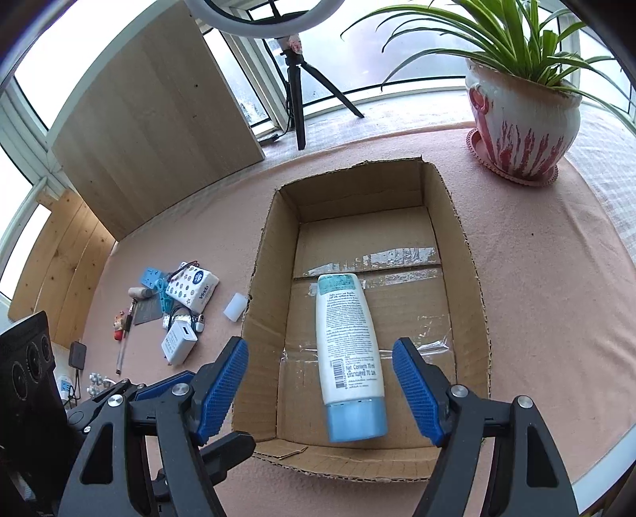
Estimate how far from the lens the white adapter at <179, 340> is. Use centimetres. A rough figure will do. Just the number.
25
From this photo, how wide is the white lotion tube in centimetres? A rough figure will do. Just the number.
5
